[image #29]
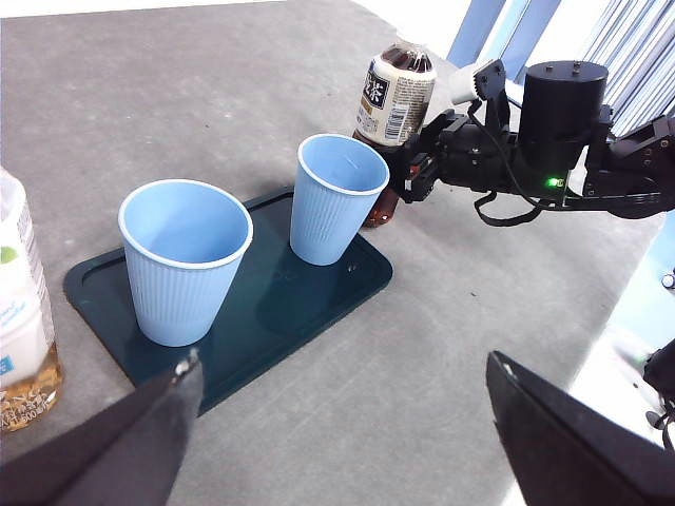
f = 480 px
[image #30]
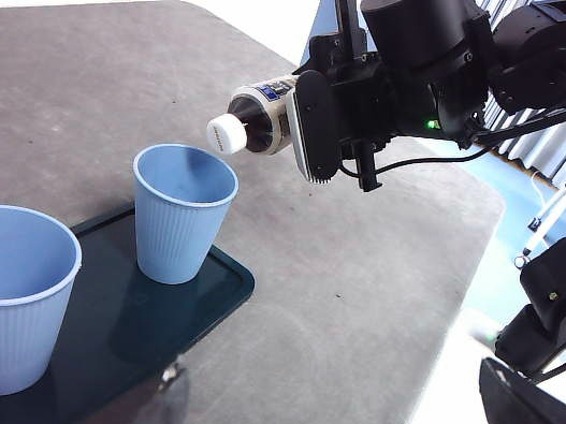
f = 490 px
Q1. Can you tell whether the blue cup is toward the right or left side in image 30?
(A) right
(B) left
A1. B

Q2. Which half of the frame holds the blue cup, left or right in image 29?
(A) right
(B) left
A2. B

